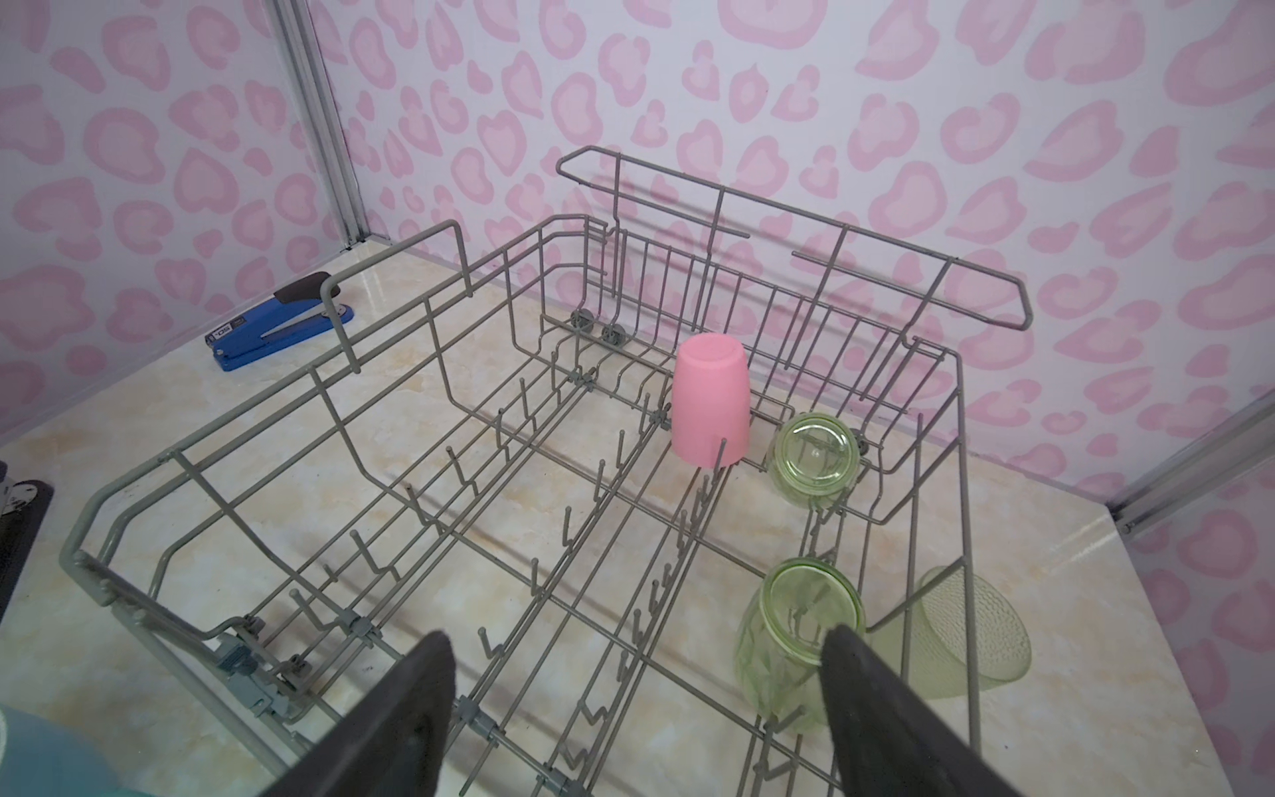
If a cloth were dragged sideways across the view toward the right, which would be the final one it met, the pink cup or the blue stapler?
the pink cup
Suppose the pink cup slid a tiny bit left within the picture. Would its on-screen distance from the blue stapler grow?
no
